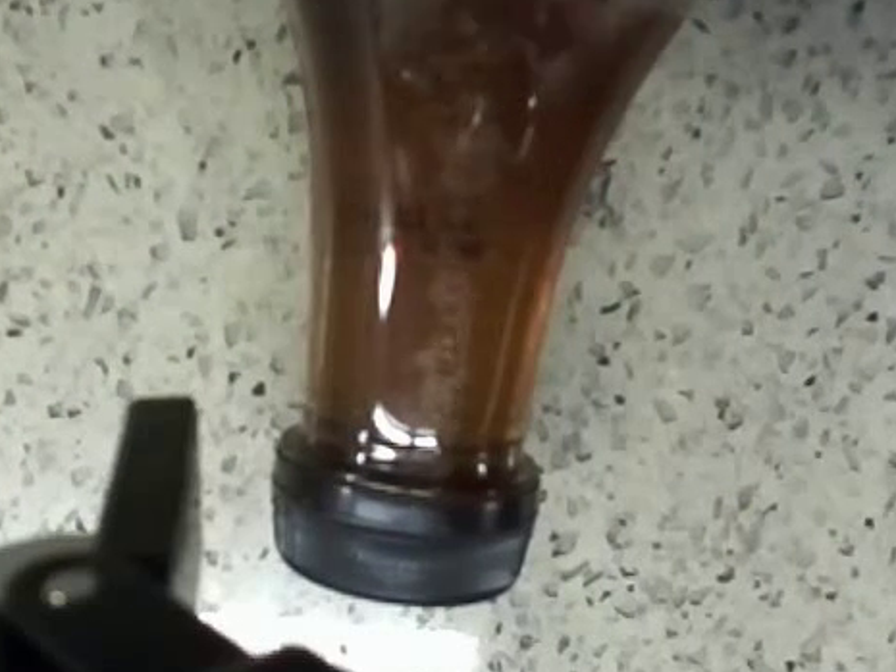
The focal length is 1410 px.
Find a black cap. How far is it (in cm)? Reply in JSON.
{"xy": [417, 545], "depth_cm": 19.7}
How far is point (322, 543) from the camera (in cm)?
20.1
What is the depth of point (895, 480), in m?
0.263
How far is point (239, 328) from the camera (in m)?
0.252
